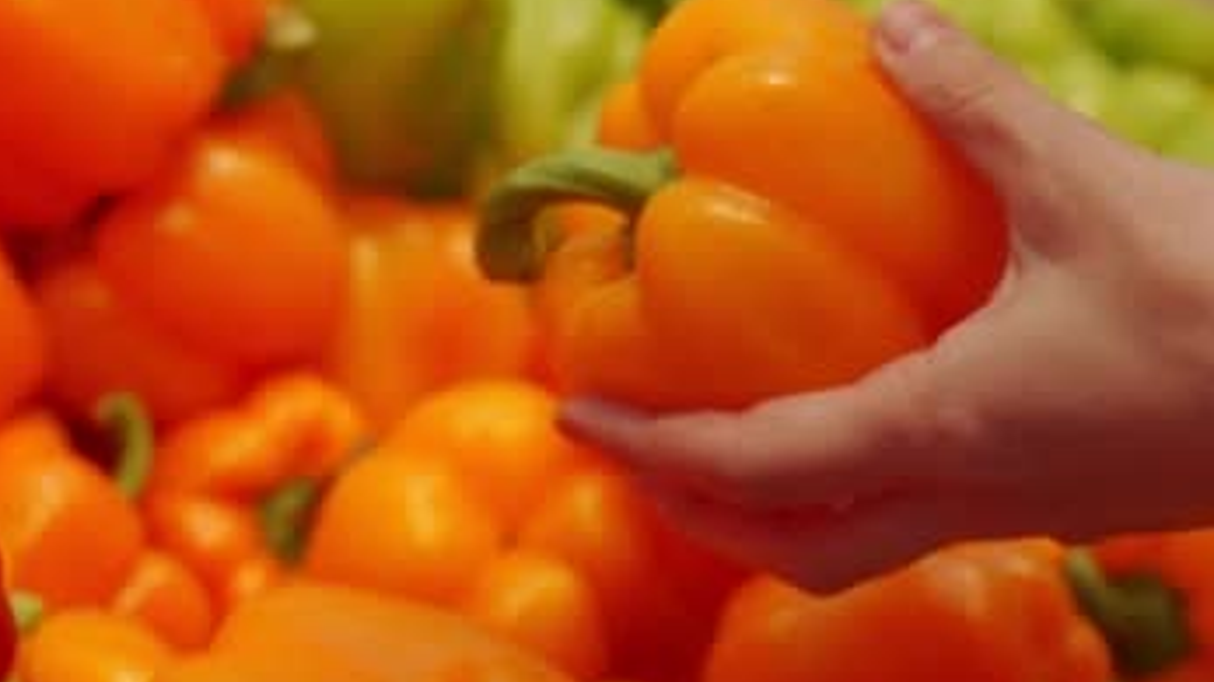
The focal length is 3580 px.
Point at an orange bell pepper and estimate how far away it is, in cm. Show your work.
Position in the image: (760, 215)
Edge pixels: (502, 278), (949, 152)
Size in pixels = √((949 − 502)² + (278 − 152)²) = 464 px
True size ≈ 8.8 cm
Distance = focal length × true size ÷ size in pixels = 3580 × 8.8 ÷ 464 = 67.9 cm
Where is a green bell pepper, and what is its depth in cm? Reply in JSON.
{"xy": [393, 29], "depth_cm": 90.4}
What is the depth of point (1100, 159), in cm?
63.9
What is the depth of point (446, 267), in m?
0.91
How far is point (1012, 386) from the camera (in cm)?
62.8
